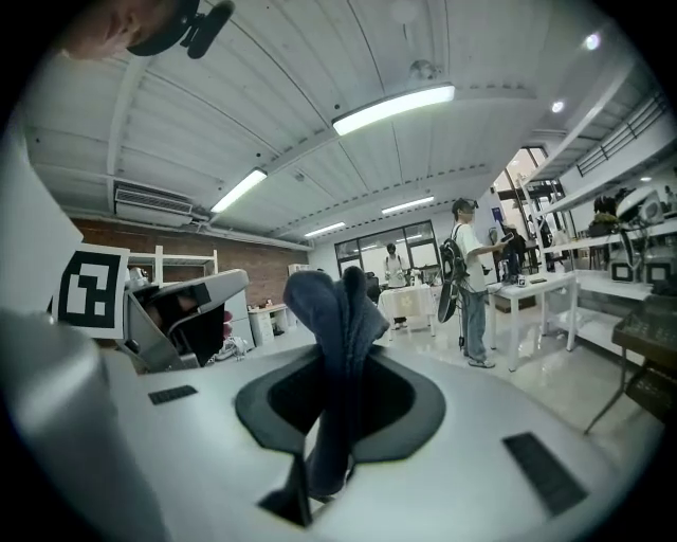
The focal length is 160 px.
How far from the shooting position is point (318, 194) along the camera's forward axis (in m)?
3.101

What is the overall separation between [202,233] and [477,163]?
5.813m

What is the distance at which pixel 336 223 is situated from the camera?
13.268 ft

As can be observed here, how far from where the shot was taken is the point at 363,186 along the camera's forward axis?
10.051 feet

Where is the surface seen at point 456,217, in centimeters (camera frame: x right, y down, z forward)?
(120.3, -52.9, 143.7)

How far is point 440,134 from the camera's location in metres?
1.700

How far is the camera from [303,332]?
12.453ft

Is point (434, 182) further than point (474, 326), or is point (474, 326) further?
point (434, 182)

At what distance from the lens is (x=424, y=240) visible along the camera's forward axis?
15.534 ft

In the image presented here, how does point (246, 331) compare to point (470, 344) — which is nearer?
point (470, 344)

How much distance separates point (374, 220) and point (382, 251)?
1061 millimetres

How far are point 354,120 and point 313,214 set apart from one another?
295.2 centimetres

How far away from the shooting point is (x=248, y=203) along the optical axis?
283.2 cm

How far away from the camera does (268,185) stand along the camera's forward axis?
245.7 centimetres

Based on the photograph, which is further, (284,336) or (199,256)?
(284,336)

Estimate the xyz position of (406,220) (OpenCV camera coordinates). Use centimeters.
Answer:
(206.6, -151.1, 482.7)

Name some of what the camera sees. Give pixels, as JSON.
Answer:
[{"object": "dark blue cloth", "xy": [329, 302]}]

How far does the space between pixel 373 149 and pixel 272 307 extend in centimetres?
403.8
